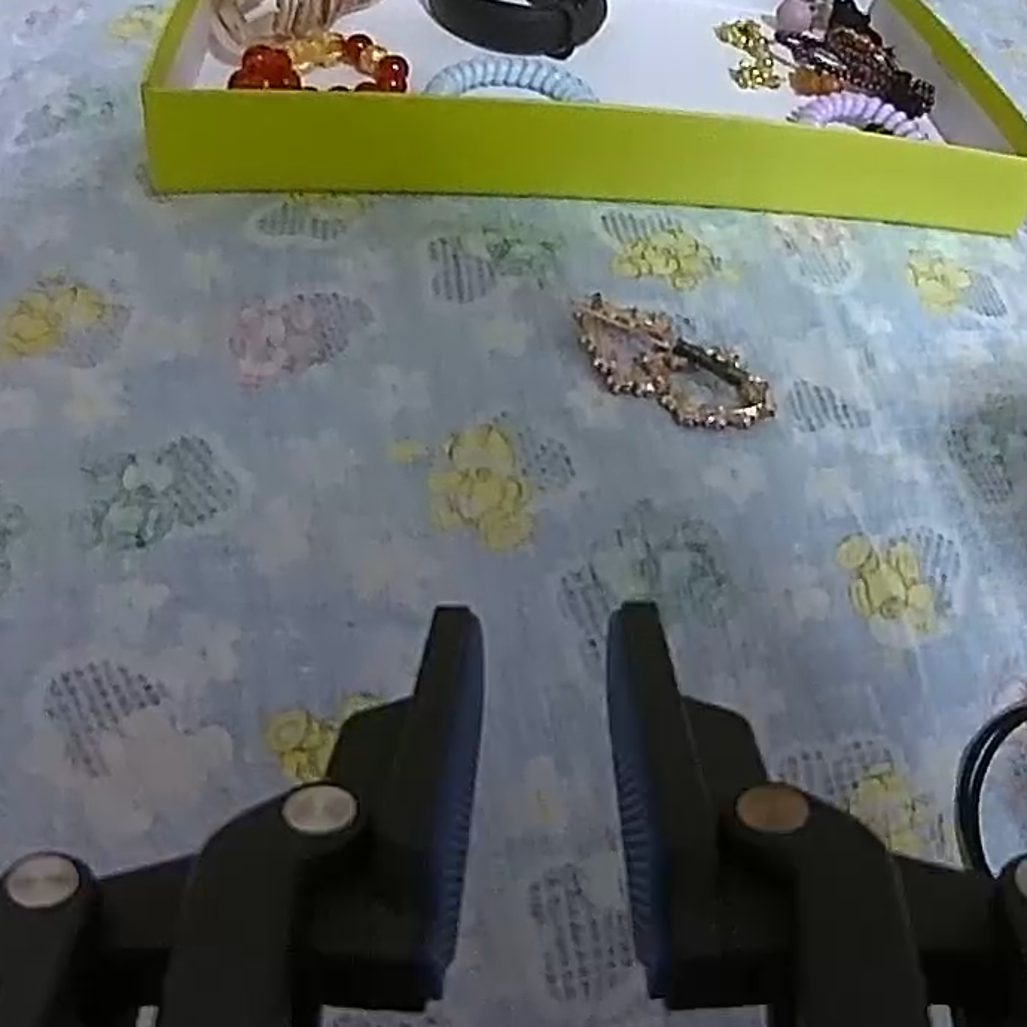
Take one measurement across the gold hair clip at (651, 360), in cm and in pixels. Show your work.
Physical size ≈ 5.1 cm
Opposite edges: (576, 325), (770, 416)
Apparent size = √((770 − 576)² + (416 − 325)²) = 214 px
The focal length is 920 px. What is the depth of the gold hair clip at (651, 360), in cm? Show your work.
Distance = focal length × physical size / apparent size = 920 × 5.1 / 214 = 21.9 cm
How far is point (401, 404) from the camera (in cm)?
19.8
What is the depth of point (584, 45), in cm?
31.4
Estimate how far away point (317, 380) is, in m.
0.199
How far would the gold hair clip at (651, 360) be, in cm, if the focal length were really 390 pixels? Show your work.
Distance = focal length × physical size / apparent size = 390 × 5.1 / 214 = 9.3 cm
